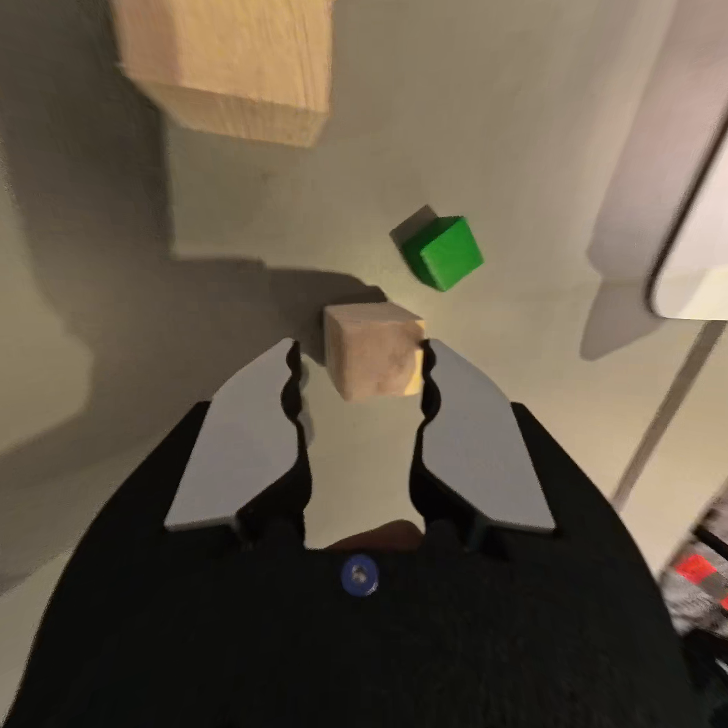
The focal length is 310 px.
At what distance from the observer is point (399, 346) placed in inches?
5.23

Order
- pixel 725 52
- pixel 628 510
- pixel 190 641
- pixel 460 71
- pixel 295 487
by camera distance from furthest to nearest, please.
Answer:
pixel 628 510 → pixel 725 52 → pixel 460 71 → pixel 295 487 → pixel 190 641

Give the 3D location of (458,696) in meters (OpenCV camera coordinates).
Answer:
(0.012, 0.042, 0.038)

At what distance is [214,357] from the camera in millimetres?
162

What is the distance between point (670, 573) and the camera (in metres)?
2.297

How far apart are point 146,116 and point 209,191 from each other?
30 mm

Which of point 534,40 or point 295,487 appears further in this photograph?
point 534,40

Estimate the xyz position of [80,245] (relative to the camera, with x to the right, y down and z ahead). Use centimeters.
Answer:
(-12.0, -5.0, 12.9)

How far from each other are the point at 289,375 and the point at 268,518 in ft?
0.150

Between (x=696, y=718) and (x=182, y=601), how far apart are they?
71 millimetres

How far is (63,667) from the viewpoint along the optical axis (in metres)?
0.043

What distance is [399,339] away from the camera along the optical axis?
0.132 m

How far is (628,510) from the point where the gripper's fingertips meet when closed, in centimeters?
39.3

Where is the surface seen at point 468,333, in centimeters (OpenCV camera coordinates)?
(6.6, -1.9, 19.3)

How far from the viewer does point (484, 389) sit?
0.314ft

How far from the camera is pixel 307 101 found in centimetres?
8.8

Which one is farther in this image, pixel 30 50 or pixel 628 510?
pixel 628 510

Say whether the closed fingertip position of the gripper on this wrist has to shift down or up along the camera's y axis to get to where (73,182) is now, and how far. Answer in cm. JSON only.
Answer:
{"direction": "up", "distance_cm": 6.2}

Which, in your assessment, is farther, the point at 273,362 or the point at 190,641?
the point at 273,362

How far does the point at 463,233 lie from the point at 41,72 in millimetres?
168

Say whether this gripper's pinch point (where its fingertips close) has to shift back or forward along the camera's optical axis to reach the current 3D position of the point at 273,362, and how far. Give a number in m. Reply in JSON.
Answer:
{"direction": "back", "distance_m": 0.036}

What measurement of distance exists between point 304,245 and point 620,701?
0.162 meters

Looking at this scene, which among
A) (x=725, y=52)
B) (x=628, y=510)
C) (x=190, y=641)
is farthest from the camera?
(x=628, y=510)

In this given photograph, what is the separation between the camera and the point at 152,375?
0.518ft

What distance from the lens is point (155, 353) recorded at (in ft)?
0.504

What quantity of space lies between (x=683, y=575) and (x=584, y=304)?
1.595 meters

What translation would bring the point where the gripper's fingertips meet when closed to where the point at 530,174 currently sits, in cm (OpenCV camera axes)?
(8.8, -9.0, 1.8)
